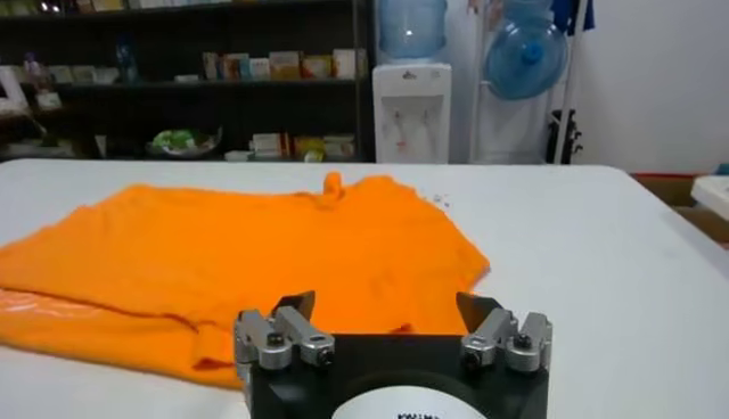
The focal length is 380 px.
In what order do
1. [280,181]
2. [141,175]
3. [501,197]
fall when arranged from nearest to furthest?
[501,197], [280,181], [141,175]

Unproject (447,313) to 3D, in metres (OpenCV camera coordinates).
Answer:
(0.064, 0.081, 0.307)

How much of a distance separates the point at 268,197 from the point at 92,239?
0.216 m

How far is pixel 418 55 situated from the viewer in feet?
4.722

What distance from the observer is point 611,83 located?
1591 mm

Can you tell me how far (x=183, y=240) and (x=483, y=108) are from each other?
1.570 m

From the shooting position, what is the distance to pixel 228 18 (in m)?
1.759

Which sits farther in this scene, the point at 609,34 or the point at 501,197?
the point at 609,34

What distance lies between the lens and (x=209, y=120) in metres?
1.975

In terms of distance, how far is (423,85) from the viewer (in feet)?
4.543

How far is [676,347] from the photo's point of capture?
0.264 meters

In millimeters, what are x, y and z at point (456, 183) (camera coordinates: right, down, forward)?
(130, -44, 561)

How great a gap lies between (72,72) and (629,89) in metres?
2.689

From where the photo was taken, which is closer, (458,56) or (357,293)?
(357,293)

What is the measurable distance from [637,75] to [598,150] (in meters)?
0.334

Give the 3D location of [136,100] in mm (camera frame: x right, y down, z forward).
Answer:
(-1245, -603, 2002)

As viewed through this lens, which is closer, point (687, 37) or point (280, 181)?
point (280, 181)

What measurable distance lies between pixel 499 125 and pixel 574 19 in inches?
21.59

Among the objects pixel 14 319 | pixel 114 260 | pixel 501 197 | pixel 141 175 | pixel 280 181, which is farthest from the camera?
pixel 141 175

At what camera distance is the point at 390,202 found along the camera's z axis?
0.500 meters

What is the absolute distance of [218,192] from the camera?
563 millimetres

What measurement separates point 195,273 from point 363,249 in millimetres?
171

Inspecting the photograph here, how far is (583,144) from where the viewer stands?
5.630 feet
